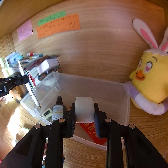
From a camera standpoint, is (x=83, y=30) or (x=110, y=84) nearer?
(x=110, y=84)

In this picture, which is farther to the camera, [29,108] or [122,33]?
[122,33]

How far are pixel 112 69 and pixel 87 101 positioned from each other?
0.23m

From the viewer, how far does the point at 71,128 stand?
2.62 inches

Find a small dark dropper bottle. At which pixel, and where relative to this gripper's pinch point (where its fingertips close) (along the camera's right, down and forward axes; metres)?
(59, 109), offset (-0.063, 0.025, 0.056)

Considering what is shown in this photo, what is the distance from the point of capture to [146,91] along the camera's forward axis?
14.2 centimetres

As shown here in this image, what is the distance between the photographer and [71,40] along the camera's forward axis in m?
0.27

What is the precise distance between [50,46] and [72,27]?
134 mm

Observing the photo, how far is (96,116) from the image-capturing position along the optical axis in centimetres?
8.4

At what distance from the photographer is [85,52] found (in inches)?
11.14

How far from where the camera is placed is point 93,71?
321 mm

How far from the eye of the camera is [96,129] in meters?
0.07

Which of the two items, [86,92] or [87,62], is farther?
[87,62]

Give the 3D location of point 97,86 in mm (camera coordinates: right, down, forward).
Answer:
(40, 6, 232)

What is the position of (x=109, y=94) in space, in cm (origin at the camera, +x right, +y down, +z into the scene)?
(7.8, 3.3, 23.3)

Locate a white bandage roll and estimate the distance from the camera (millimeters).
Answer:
[84,109], 95 millimeters

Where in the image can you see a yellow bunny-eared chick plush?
[153, 80]

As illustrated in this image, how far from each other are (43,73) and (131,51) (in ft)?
1.16

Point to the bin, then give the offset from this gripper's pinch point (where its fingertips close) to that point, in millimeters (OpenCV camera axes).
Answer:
(95,87), offset (35, -28, 110)

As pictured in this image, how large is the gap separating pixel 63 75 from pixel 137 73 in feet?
0.76

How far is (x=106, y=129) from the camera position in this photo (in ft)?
0.21
